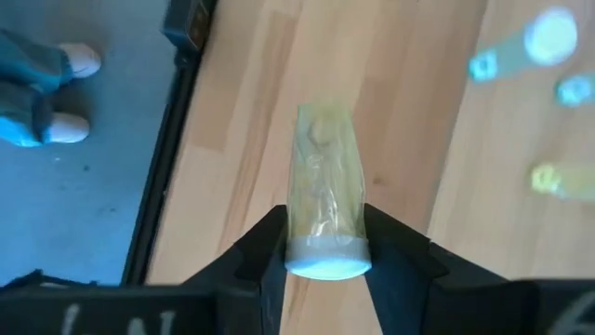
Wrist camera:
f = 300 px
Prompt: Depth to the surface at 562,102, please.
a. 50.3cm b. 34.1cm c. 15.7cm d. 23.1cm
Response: d

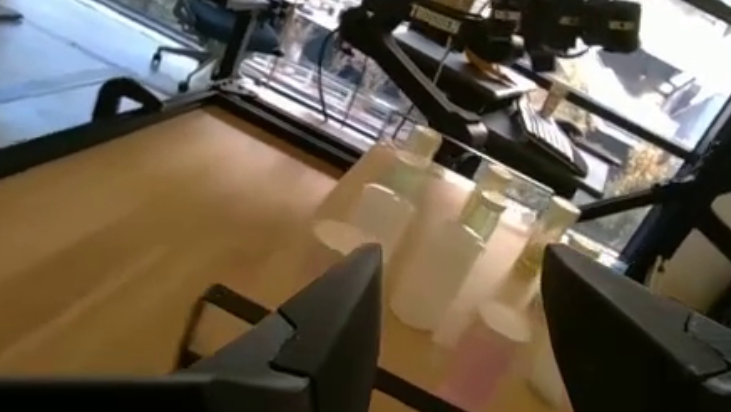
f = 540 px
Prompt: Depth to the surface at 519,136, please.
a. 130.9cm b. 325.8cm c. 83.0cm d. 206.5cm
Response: a

